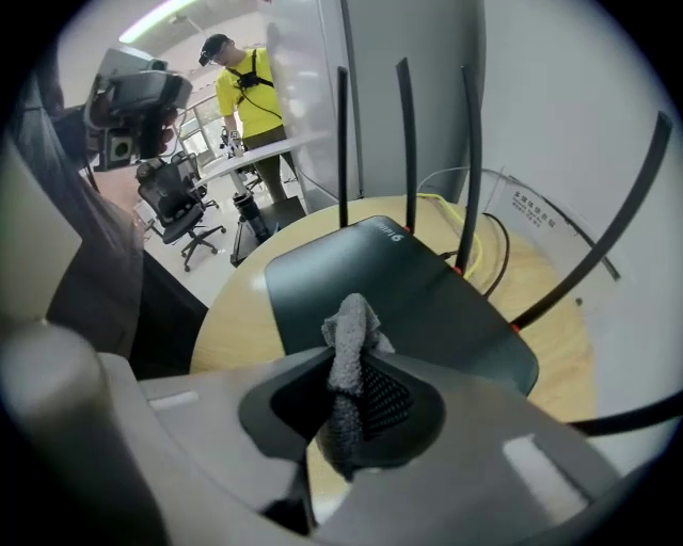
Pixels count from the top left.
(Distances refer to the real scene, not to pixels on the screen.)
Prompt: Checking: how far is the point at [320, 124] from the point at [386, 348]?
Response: Around 45.1 centimeters.

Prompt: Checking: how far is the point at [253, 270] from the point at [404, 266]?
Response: Around 22.1 centimeters.

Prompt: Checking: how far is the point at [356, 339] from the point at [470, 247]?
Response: Around 14.1 centimeters.

